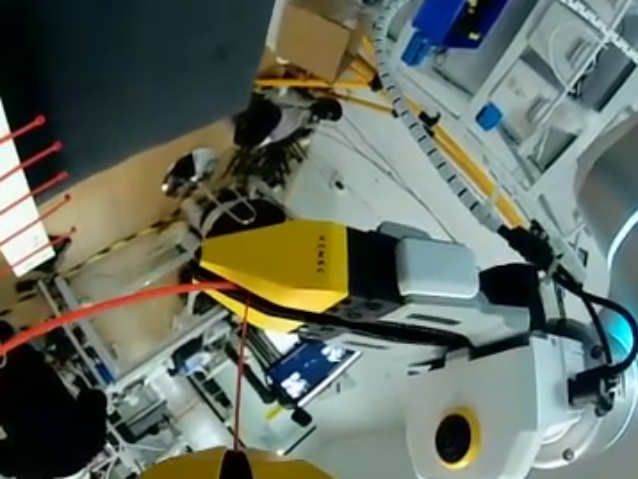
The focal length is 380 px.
Measure how much further back the spot at (330, 415) is relative to the spot at (116, 346). In feet, please. Answer: 6.8 ft
Measure how much further back the spot at (145, 431) is relative to the spot at (528, 191). In feet, please. Answer: 4.1 ft
Measure how much further back the spot at (43, 365) is relative to the spot at (490, 307). In feet, please. Answer: 3.3 ft
What's the depth to the spot at (143, 232)? In feet, please. Answer: 7.0 ft
Q: distance between the spot at (330, 415) and the spot at (528, 191)? In feet, please. Answer: 15.6 ft
The spot at (143, 232) and the spot at (490, 307): distance? In feet, please. Answer: 7.6 ft
